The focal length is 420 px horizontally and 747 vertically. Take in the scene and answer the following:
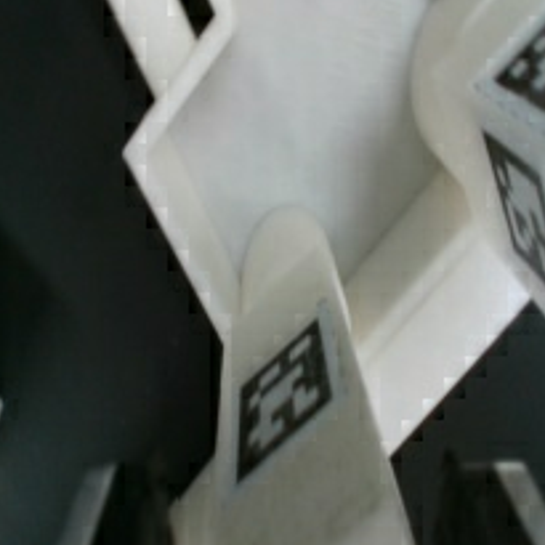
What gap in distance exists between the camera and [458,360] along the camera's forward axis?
0.427 ft

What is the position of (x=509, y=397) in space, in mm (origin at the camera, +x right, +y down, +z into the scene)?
(95, 28, 169)

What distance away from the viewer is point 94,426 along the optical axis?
16.0 cm

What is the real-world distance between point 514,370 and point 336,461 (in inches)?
5.12

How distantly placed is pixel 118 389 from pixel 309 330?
0.092m

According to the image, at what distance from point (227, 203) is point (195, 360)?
3.7cm

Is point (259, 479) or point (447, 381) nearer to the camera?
point (259, 479)

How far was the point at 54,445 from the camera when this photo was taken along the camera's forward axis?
0.527 feet

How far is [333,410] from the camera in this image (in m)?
0.075

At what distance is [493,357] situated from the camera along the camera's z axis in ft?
0.537

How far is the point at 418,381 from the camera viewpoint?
131 mm

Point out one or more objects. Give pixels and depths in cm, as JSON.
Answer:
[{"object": "broad white panel", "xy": [296, 134], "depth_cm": 13.9}]

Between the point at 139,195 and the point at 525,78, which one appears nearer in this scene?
the point at 525,78

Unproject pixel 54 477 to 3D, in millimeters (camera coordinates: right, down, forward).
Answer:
(-84, 44, 164)

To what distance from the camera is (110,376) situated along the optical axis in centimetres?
15.6

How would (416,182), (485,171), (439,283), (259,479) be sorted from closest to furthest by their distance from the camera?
(259,479) < (485,171) < (439,283) < (416,182)

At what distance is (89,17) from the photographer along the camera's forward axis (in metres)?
0.128

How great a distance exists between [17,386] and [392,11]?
14.9cm
